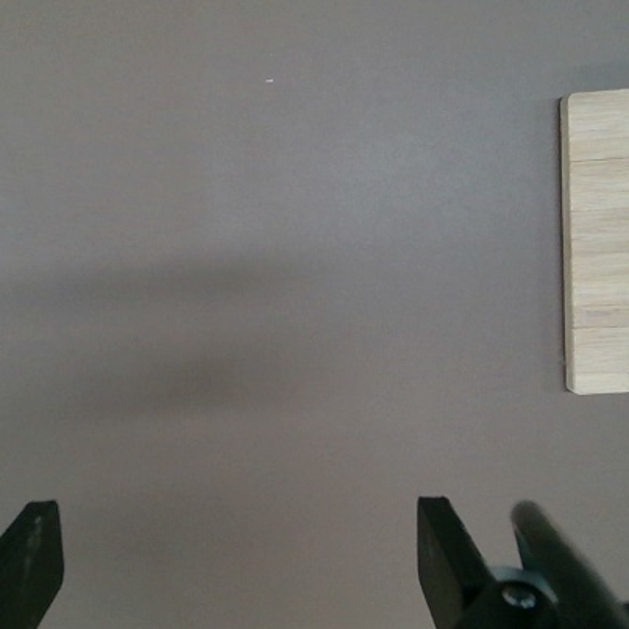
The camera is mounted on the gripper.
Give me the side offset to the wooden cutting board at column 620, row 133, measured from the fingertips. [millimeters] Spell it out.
Two hundred seventy-five millimetres to the right.
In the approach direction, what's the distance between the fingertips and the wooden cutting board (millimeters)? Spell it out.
Three hundred eleven millimetres.
